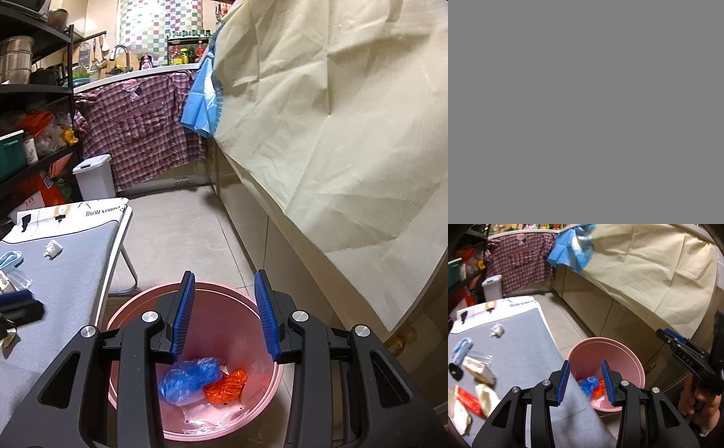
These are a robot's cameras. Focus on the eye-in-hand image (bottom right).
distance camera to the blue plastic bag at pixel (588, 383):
0.422 m
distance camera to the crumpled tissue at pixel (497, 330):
0.225 m
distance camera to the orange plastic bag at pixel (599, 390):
0.446 m
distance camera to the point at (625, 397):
0.062 m
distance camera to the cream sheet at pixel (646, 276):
0.259 m
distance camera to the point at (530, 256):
0.761 m
